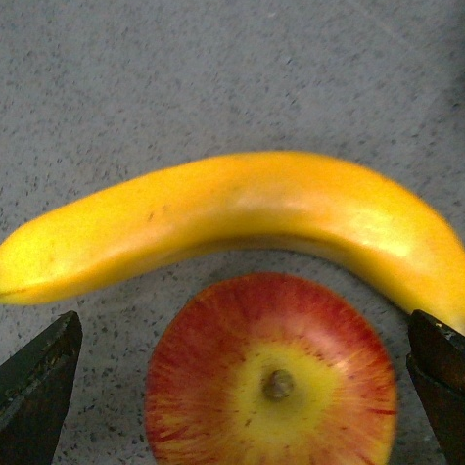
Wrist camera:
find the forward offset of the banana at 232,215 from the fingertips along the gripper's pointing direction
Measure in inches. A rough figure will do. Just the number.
2
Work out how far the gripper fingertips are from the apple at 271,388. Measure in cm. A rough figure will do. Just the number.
2
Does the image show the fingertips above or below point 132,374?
above
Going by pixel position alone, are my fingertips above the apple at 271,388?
yes
